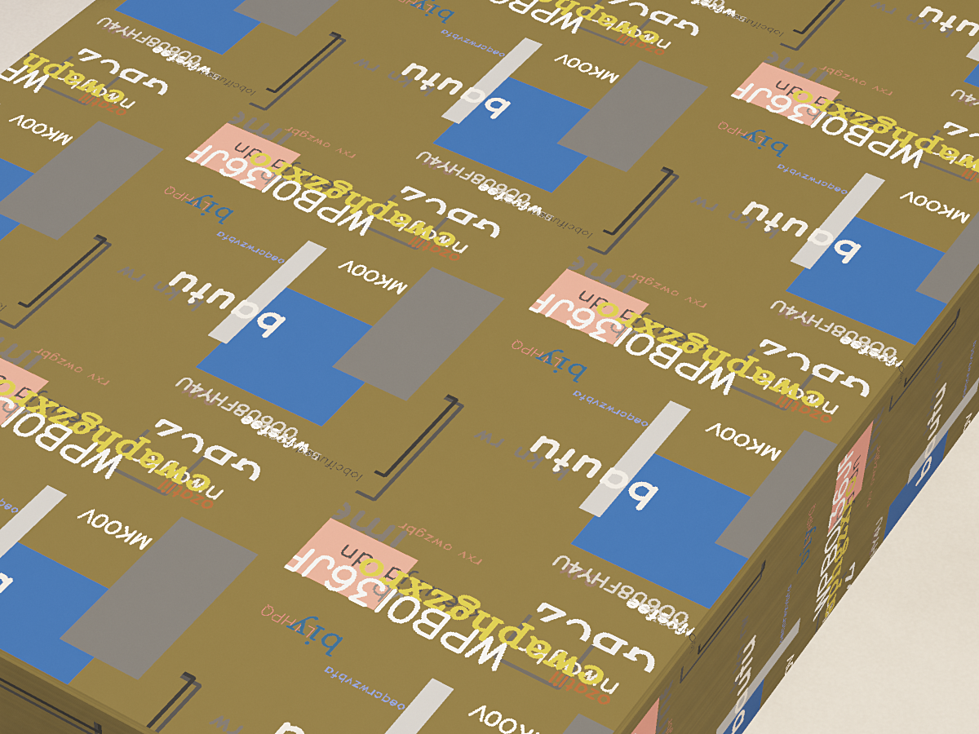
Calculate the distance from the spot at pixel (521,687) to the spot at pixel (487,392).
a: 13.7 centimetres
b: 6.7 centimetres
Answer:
b
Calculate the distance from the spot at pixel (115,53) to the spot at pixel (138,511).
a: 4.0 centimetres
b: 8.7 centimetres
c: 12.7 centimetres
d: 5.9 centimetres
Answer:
c
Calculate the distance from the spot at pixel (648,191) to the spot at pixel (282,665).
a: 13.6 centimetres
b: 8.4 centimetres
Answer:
a
